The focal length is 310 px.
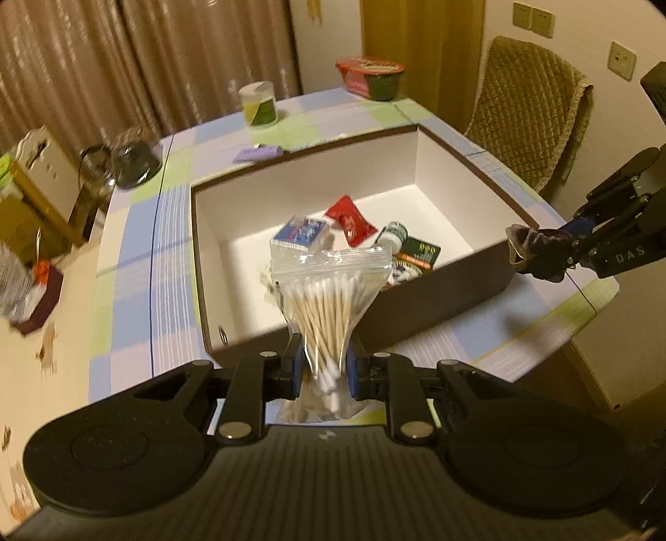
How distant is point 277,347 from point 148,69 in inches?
63.76

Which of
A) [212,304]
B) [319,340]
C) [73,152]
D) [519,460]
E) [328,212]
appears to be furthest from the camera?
[73,152]

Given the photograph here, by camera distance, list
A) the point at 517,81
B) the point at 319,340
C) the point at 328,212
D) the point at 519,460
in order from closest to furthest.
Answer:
the point at 519,460 → the point at 319,340 → the point at 328,212 → the point at 517,81

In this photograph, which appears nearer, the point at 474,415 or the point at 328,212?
the point at 474,415

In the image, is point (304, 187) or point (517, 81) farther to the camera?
point (517, 81)

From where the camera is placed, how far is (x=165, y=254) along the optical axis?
0.45 metres

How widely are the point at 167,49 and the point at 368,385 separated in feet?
5.66

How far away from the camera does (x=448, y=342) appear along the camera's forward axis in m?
0.33

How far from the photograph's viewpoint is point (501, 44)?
0.70 m

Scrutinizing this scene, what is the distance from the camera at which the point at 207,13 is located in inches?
40.98

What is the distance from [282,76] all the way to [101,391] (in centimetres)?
163.7

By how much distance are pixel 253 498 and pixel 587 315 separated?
464mm

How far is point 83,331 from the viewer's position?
0.68 m

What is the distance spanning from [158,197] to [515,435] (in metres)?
0.66

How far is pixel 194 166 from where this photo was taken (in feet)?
2.00

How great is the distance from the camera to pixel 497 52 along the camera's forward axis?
0.73 meters

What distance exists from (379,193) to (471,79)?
0.89 m

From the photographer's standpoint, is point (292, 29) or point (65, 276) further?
point (292, 29)

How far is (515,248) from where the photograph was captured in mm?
207

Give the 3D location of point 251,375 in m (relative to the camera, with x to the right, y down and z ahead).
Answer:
(-0.022, 0.032, 0.086)

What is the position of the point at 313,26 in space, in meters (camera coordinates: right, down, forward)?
(-0.060, -0.995, 1.004)

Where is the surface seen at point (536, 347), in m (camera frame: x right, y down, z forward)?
(0.251, 0.095, 0.306)

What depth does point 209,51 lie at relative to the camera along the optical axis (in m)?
1.21
